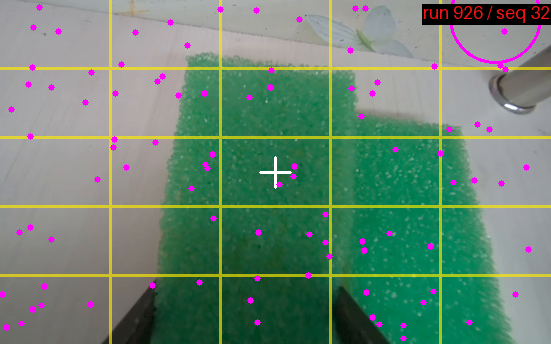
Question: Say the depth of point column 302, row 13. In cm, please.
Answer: 27.8cm.

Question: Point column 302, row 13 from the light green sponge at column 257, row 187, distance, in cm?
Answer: 26.1cm.

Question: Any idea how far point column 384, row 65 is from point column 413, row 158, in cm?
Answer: 7.8cm.

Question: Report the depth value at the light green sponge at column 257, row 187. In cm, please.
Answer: 8.7cm.

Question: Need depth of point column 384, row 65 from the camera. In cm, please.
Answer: 18.1cm.

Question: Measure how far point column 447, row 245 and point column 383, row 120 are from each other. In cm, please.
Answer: 6.1cm.

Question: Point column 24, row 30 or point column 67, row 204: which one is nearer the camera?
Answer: Point column 67, row 204.

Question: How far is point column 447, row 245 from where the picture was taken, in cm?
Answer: 12.3cm.

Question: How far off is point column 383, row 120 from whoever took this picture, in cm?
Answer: 14.1cm.

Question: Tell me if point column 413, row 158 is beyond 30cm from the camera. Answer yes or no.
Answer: No.

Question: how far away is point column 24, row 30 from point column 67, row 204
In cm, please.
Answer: 12.3cm.

